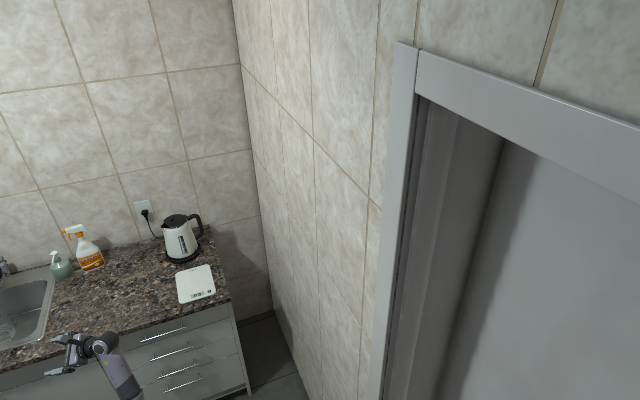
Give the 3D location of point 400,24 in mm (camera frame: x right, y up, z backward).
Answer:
(129, 281, -617)

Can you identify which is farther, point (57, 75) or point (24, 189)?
point (24, 189)

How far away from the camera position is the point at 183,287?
72.47 inches

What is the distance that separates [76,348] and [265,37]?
1.210 m

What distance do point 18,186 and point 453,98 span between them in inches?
79.60

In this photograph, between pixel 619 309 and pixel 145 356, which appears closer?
pixel 619 309

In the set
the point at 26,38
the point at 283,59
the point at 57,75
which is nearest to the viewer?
the point at 283,59

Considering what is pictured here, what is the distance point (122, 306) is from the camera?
1.776 meters

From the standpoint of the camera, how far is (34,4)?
1481 mm

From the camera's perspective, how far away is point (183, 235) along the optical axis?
194.8 centimetres

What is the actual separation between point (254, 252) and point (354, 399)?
132.7 cm

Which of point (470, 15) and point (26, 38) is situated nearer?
point (470, 15)

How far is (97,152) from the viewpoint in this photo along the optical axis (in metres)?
1.842

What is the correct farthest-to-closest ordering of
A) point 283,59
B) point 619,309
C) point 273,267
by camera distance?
point 273,267 > point 283,59 > point 619,309

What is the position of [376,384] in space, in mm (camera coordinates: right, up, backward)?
(161, -525, -1096)

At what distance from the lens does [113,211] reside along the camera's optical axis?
2.022 meters

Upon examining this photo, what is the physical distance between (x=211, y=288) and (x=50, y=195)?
35.53 inches

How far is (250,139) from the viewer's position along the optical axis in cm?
211.4

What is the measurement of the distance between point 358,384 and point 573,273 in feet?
2.833

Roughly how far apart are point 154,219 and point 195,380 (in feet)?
2.907

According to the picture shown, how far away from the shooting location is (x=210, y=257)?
2039 mm

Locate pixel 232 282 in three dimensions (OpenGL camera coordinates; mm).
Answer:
(-590, -556, -2594)

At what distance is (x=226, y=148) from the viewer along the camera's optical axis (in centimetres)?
208.6
